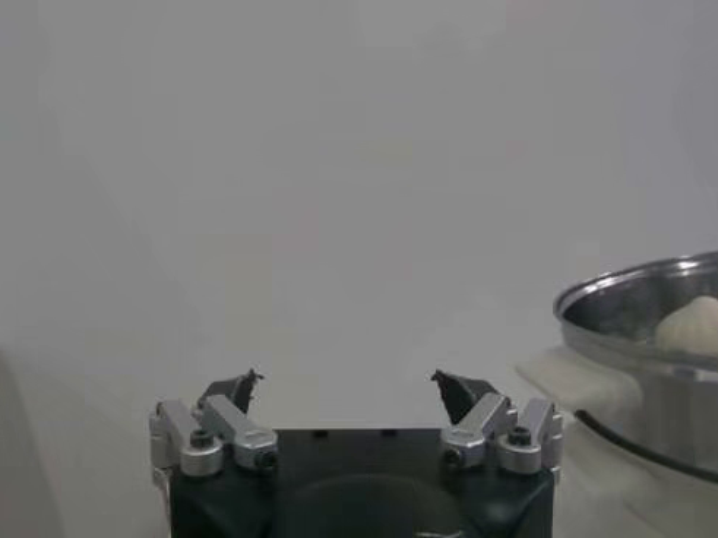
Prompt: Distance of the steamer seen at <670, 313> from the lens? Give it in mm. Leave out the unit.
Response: 453

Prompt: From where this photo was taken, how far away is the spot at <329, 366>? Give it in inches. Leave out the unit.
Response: 26.4

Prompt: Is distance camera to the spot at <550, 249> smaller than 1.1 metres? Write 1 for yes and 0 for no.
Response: 1

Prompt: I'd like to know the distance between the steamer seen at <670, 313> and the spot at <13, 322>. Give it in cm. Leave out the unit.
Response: 78.0

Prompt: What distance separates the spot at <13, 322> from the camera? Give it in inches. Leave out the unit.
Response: 24.7

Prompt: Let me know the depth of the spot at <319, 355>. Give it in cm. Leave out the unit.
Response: 66.6

